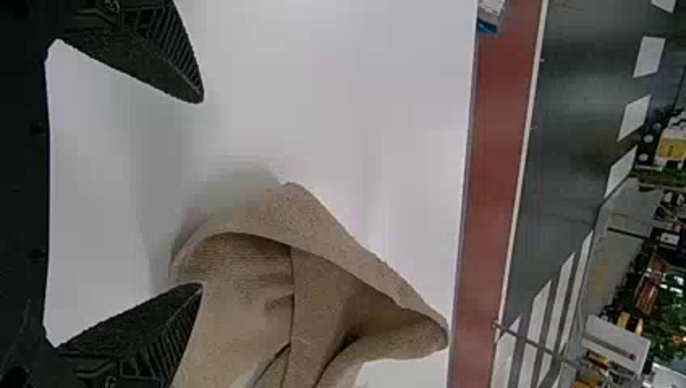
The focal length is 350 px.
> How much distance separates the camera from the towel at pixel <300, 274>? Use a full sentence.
The towel at pixel <300, 274> sits 31 cm from the camera.
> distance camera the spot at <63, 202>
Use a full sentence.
The spot at <63, 202> has a depth from the camera of 21 cm.
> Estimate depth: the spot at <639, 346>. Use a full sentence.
From the viewpoint of this photo, the spot at <639, 346> is 589 cm away.
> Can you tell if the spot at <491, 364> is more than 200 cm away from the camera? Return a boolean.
True
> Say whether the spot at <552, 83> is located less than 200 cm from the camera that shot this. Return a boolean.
False
